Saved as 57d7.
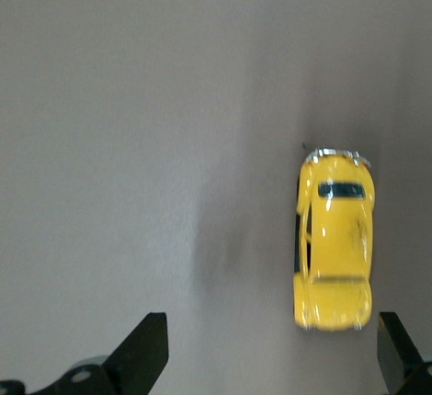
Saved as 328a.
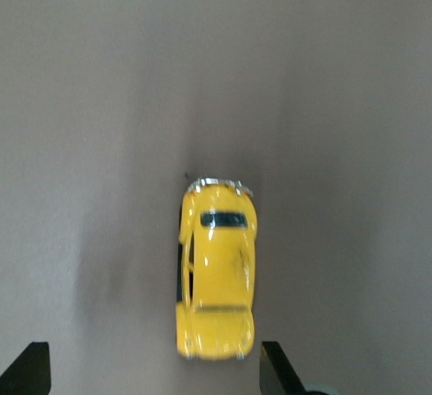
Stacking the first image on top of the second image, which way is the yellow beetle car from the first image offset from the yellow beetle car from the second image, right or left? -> right
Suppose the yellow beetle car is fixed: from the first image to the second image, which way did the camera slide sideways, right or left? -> right
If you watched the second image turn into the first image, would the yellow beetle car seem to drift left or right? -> right
